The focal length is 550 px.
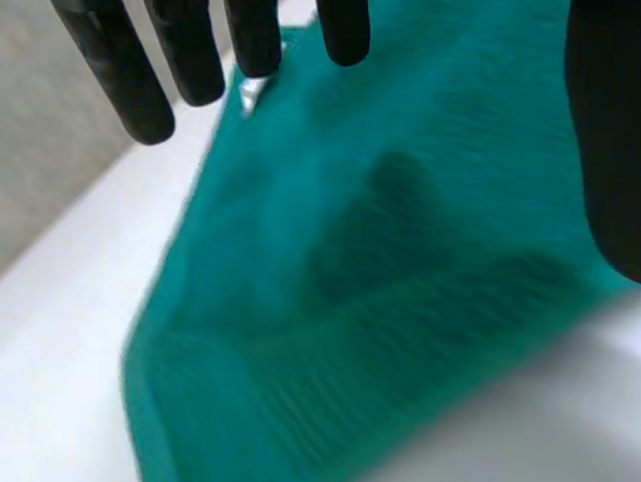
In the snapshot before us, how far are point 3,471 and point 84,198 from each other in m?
0.309

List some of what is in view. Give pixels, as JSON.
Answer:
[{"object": "green towel", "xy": [361, 262]}]

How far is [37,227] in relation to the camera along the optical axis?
552mm

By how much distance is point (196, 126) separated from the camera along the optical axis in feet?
1.581

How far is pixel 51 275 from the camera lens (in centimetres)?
46.3

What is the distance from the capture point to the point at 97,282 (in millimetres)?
390

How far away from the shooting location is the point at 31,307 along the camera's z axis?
1.447 ft

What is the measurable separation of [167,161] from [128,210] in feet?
0.175

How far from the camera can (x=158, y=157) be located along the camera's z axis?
0.489 meters

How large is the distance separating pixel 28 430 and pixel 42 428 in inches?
0.55

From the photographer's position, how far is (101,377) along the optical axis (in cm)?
30.1

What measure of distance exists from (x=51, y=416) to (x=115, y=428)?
0.220 feet

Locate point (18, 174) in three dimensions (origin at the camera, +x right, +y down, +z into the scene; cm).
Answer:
(-28.5, -6.3, 53.0)

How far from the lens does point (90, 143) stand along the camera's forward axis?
55.1cm

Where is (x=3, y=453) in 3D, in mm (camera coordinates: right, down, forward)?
(-175, 117, 314)
